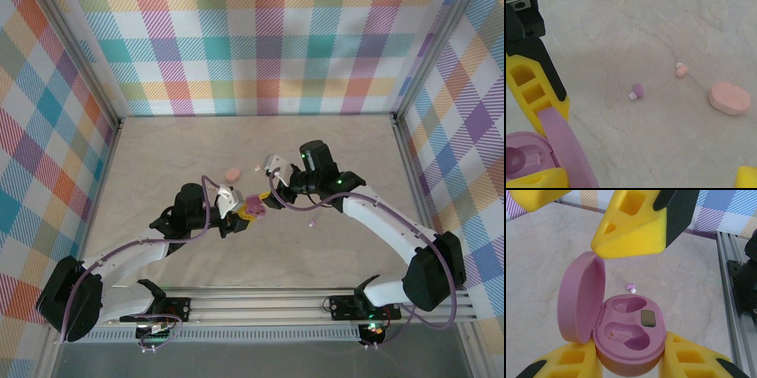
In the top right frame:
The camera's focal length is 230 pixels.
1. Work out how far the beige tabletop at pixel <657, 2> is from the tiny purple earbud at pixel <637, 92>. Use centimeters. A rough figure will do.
22cm
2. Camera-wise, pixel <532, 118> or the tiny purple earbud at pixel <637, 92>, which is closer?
pixel <532, 118>
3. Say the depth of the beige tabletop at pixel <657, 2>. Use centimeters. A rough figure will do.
47cm
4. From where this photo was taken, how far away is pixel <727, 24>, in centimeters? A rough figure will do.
44cm
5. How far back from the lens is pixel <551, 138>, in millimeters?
105mm
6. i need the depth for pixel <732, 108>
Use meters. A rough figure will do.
0.32m
